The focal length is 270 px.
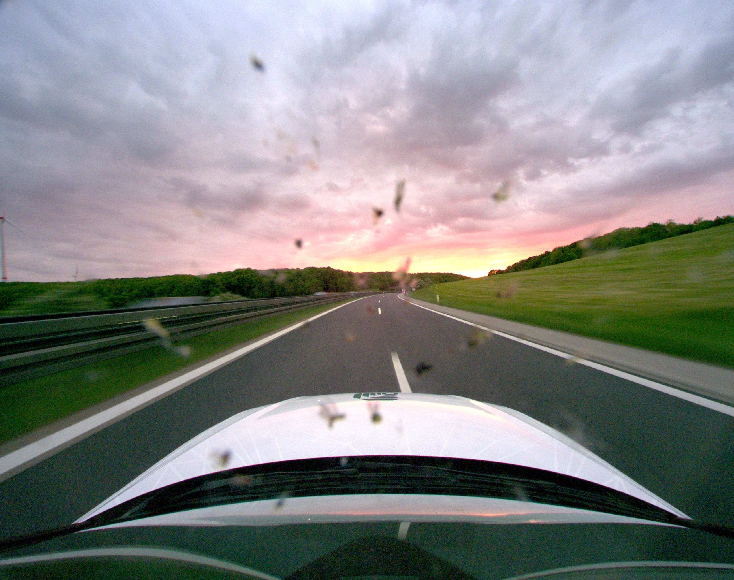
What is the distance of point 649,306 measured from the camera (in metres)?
15.7

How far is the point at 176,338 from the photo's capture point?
5.95m

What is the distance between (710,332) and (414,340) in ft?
22.9

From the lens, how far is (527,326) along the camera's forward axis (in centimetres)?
1091

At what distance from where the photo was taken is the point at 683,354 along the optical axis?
6075 mm

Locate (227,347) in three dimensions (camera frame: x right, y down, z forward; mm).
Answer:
(-3880, 1560, 7389)

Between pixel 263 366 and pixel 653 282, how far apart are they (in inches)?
1403

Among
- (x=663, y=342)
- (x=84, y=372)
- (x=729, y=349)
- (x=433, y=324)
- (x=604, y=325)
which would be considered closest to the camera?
(x=84, y=372)

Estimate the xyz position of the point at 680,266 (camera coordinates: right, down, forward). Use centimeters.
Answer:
(4356, -299, 3886)

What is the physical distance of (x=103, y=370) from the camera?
4997 mm

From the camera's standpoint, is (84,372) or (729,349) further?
(729,349)

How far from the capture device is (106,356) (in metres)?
4.37

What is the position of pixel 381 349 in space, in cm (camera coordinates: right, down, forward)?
(23, 155, 711)

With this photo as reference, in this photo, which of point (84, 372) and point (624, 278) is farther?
point (624, 278)

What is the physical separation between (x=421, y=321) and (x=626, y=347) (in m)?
7.74

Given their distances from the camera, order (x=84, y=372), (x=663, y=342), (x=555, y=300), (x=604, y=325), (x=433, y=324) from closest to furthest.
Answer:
(x=84, y=372), (x=663, y=342), (x=604, y=325), (x=433, y=324), (x=555, y=300)

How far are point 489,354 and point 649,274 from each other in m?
43.8

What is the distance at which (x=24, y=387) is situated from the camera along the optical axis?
12.8 ft

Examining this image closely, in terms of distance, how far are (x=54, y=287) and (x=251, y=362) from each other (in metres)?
25.4

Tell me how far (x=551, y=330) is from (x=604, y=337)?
1.68 meters

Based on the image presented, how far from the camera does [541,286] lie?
41.5m

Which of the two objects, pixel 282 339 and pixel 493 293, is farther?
pixel 493 293

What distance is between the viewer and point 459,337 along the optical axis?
876cm
